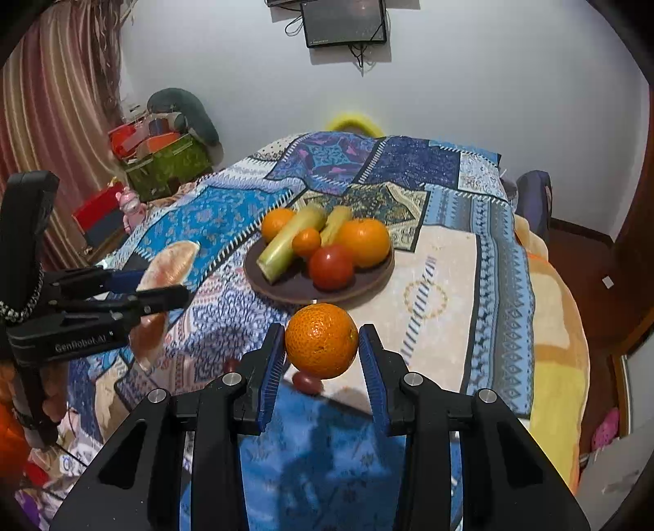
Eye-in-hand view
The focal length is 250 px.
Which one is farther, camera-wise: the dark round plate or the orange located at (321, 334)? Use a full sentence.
For the dark round plate versus the orange located at (321, 334), the deeper object is the dark round plate.
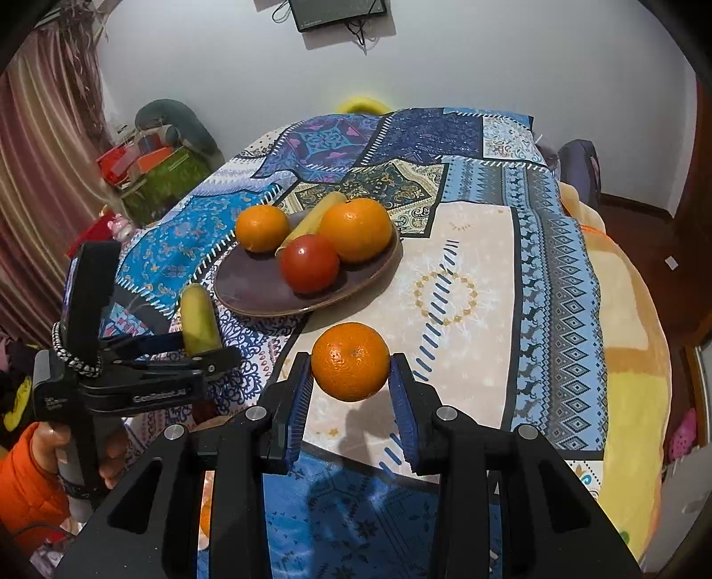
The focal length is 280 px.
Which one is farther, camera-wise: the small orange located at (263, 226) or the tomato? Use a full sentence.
For the small orange located at (263, 226) versus the tomato, the deeper object is the small orange.
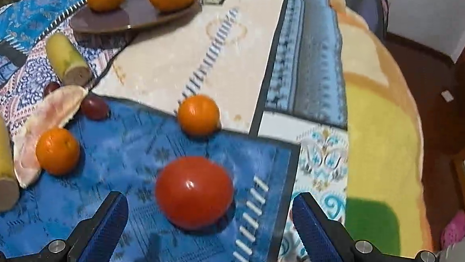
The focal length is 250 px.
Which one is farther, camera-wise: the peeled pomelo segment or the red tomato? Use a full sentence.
For the peeled pomelo segment versus the red tomato, the deeper object is the peeled pomelo segment.
